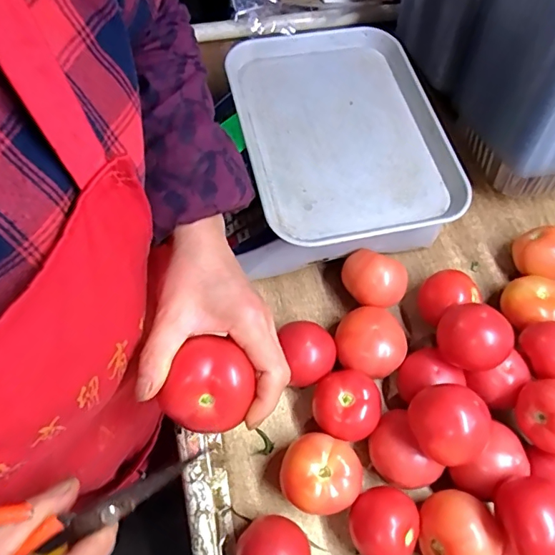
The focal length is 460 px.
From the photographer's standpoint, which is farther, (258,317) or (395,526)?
(395,526)

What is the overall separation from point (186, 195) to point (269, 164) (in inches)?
7.45

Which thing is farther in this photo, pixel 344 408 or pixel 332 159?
pixel 332 159

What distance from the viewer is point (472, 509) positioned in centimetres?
39.1

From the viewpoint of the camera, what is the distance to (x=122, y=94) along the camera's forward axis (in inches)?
9.26

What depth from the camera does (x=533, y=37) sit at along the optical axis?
0.483 metres

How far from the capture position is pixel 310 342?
45.4cm

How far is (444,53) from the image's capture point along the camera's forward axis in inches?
25.51

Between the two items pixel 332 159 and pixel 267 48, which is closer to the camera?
pixel 332 159

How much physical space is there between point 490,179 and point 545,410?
31.9cm

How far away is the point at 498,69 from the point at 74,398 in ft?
1.868

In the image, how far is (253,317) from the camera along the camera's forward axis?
30.3 cm

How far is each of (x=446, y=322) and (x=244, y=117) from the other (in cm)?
30.3

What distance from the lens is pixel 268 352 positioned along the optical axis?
0.979ft

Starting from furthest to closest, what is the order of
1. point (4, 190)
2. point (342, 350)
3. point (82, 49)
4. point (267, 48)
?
point (267, 48) > point (342, 350) > point (82, 49) > point (4, 190)

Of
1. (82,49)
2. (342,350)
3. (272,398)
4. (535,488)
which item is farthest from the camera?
(342,350)

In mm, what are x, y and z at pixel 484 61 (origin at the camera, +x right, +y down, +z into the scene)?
(257, -268, 572)

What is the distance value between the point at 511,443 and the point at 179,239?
33.8cm

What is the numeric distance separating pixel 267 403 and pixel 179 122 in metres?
0.208

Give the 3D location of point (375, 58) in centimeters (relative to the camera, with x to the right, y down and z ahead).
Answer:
(12.1, -27.0, 56.9)

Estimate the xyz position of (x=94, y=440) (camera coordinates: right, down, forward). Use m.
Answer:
(-0.135, 0.120, 0.340)

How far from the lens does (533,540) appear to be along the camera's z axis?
0.353 meters

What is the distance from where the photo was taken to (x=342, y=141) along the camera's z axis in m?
0.511
